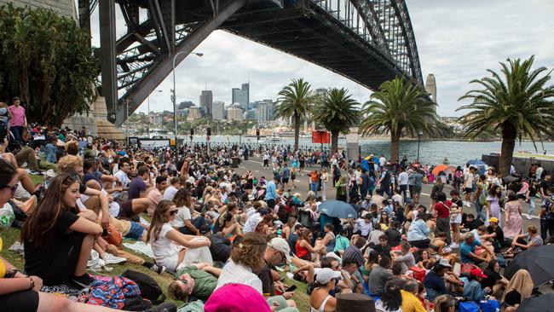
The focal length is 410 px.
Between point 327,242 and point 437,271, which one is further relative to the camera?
point 327,242

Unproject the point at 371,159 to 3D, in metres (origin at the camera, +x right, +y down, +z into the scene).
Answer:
(5.76, 0.23, 25.17)

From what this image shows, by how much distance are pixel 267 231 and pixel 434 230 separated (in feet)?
17.6

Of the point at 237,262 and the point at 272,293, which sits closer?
the point at 237,262

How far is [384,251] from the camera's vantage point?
802 cm

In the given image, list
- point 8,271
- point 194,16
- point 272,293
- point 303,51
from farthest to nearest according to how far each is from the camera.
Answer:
point 303,51 → point 194,16 → point 272,293 → point 8,271

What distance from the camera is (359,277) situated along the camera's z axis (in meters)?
6.80

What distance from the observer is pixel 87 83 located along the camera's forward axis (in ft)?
70.2

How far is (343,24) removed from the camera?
182 feet

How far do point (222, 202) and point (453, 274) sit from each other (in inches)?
288

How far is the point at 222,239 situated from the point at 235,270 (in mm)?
2923

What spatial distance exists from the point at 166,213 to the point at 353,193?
13855 mm

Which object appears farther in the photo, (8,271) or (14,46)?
(14,46)

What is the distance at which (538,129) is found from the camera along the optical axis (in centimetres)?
2227

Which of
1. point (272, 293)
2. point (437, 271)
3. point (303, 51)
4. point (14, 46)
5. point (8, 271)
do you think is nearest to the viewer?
point (8, 271)

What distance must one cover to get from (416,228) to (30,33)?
59.0 feet

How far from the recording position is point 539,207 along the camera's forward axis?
18.1 metres

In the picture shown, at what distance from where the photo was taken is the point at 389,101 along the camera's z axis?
31.7 meters

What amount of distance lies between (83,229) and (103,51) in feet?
105

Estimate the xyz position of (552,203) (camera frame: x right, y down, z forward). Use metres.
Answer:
(7.32, 1.26, 10.94)

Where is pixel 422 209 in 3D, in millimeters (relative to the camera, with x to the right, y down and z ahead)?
(3623, 1328, 10266)

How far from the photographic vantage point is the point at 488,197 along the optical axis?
483 inches

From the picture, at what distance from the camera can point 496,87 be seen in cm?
2236
